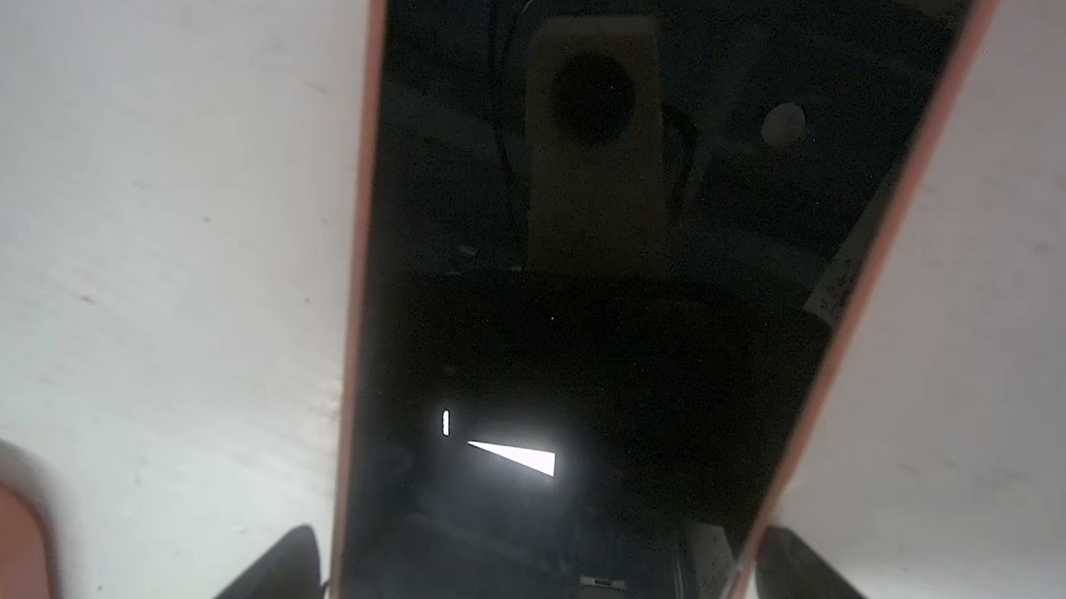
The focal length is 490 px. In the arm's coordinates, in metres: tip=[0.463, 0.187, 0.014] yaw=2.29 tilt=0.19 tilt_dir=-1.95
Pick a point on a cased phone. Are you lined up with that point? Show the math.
Cased phone: at (659, 216)
Going straight down, the gripper lands at: (533, 534)
Offset right in the picture: about 0.019 m
Offset up in the picture: about 0.062 m
Picture right, in the arm's axes = (cos(yaw), sin(yaw)) = (cos(2.29), sin(2.29)) = (-0.659, 0.752)
Picture up, in the arm's axes = (-sin(yaw), cos(yaw)) = (-0.752, -0.659)
Move = offset right * picture right + offset up * picture up = 0.019 * (-0.659, 0.752) + 0.062 * (-0.752, -0.659) = (-0.059, -0.027) m
Target = tip + move = (0.463, 0.187) + (-0.059, -0.027) = (0.404, 0.160) m
Length of the move = sqrt((-0.059)^2 + (-0.027)^2) = 0.065 m
Lined up (within 0.02 m)? 0.065 >= 0.02, so no
